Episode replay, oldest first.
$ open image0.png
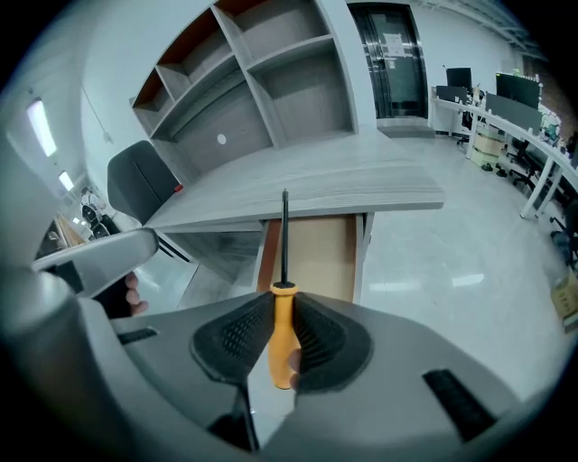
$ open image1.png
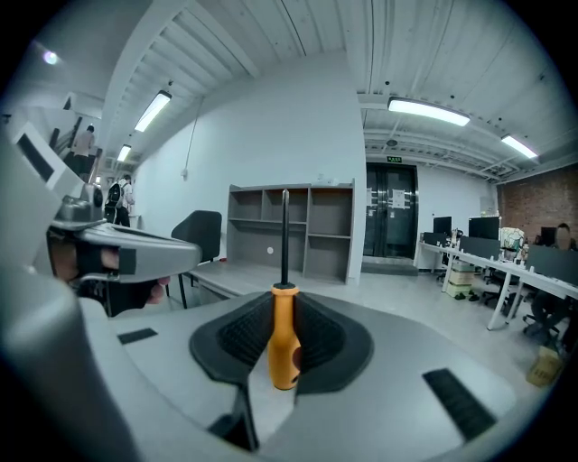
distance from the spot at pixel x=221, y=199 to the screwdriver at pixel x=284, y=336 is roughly 1.319m
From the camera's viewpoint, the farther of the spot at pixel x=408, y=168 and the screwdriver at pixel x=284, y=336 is the spot at pixel x=408, y=168.
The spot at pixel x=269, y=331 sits 0.095m from the camera.
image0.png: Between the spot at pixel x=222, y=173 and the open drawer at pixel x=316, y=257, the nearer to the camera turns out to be the open drawer at pixel x=316, y=257.
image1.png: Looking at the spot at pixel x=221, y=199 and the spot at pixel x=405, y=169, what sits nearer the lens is the spot at pixel x=221, y=199.
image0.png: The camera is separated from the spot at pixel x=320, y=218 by 0.310m.
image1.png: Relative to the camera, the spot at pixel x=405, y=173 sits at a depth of 2.638m.
